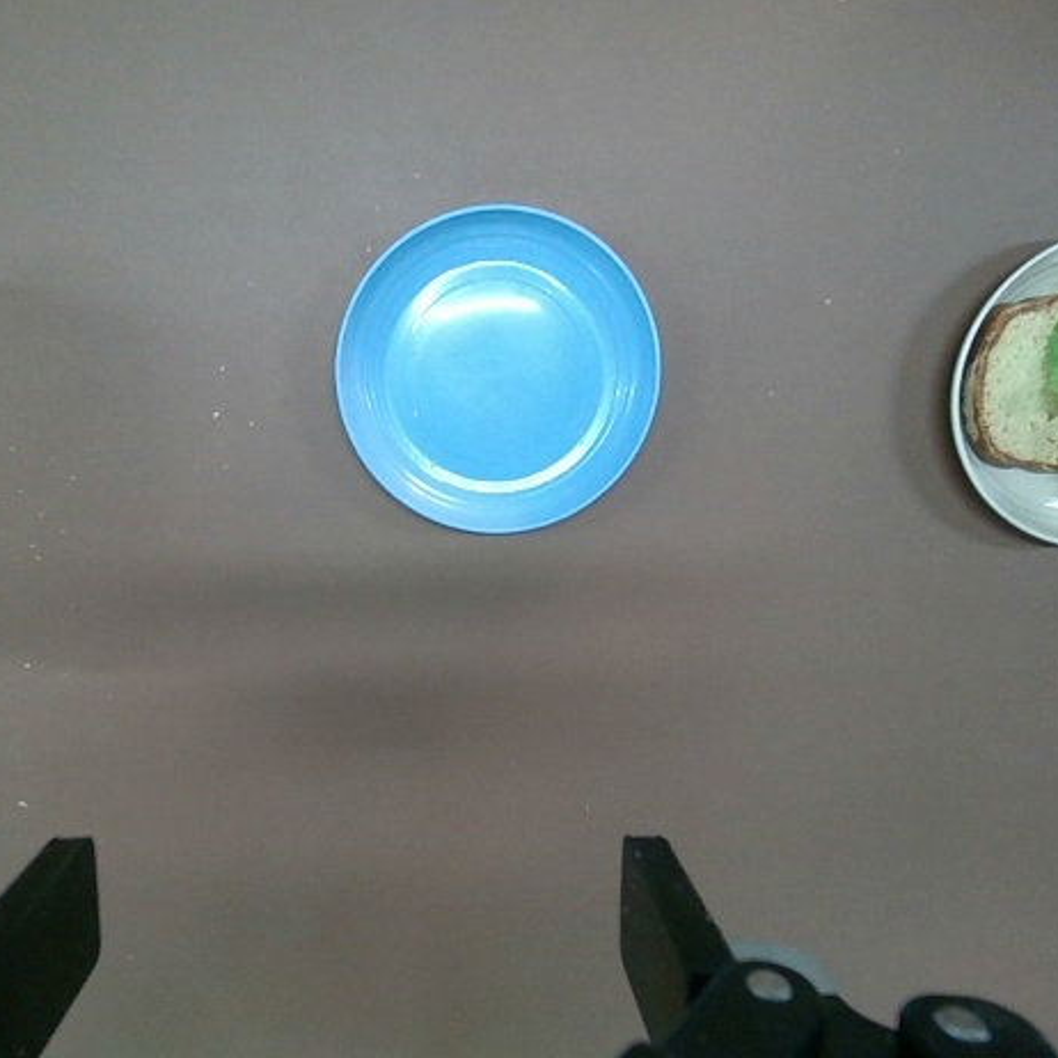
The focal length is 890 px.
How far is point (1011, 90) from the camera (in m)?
0.54
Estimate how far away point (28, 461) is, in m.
0.58
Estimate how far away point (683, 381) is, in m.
0.57
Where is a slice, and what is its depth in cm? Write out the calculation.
Position in the image: (1020, 427)
Edges: (1013, 303), (1037, 470)
Size in the image = √((1037 − 1013)² + (470 − 303)²) = 169 px
Real size ≈ 10.7 cm
Depth = focal length × real size ÷ size in the image = 890 × 10.7 ÷ 169 = 56.3 cm
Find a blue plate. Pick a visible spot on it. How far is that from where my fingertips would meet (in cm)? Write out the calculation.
Where the fingertips would meet: at (364, 853), depth ≈ 16.4 cm
Blue plate: at (500, 349), depth ≈ 55.9 cm
Forward = object depth − fingertip depth = 55.9 − 16.4 = 39.5 cm
Right of the fingertips ≈ 6.1 cm
Down from the fingertips ≈ -16.9 cm
Straight-line distance = √(forward² + right² + down²) = √(39.5² + 6.1² + (-16.9)²) = 43.4 cm
